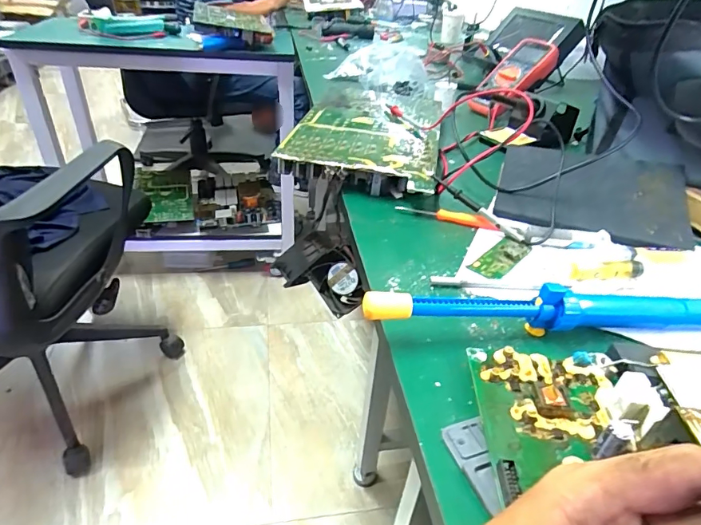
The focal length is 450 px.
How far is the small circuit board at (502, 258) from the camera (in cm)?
44.9
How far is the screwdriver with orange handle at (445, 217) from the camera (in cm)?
51.1
